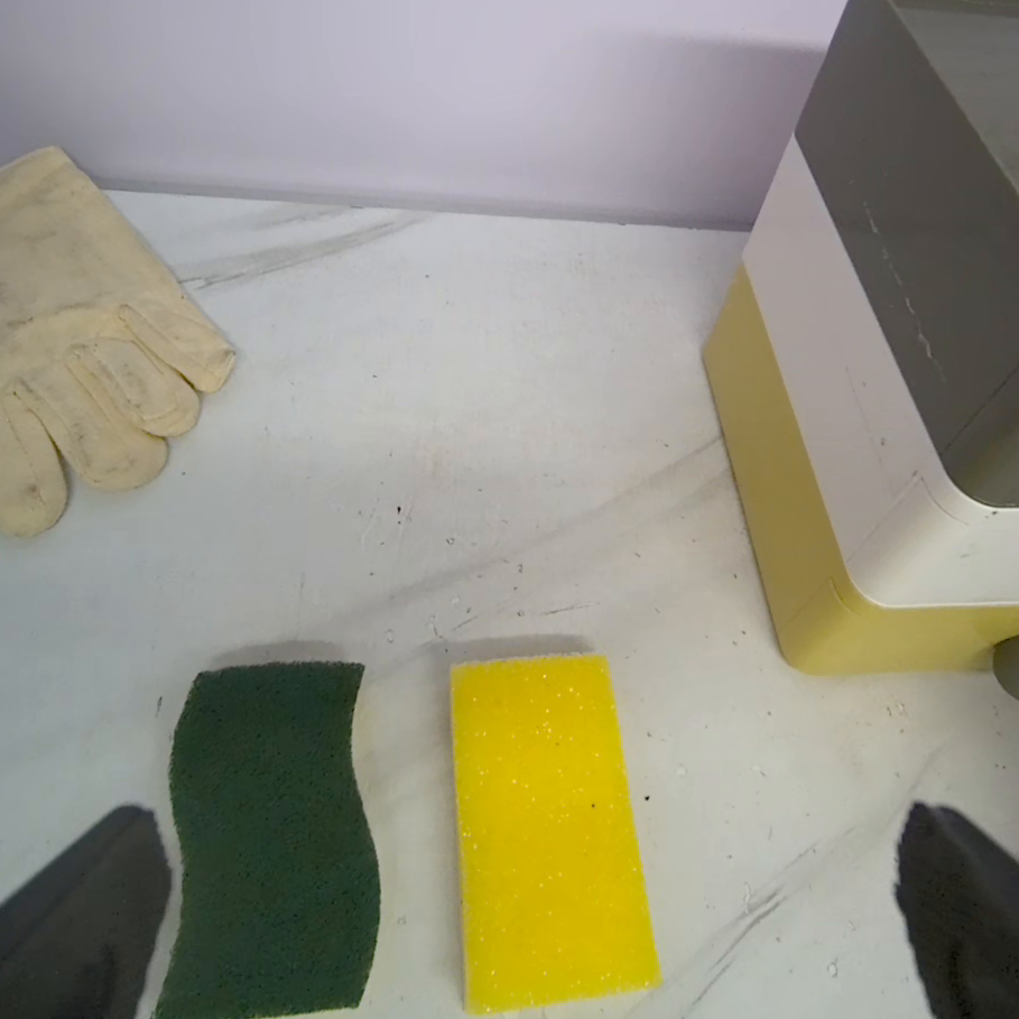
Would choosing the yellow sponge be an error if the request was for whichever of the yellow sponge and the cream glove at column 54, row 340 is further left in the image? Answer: yes
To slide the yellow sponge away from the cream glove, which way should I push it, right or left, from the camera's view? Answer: right
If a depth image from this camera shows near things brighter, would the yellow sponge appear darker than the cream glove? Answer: no
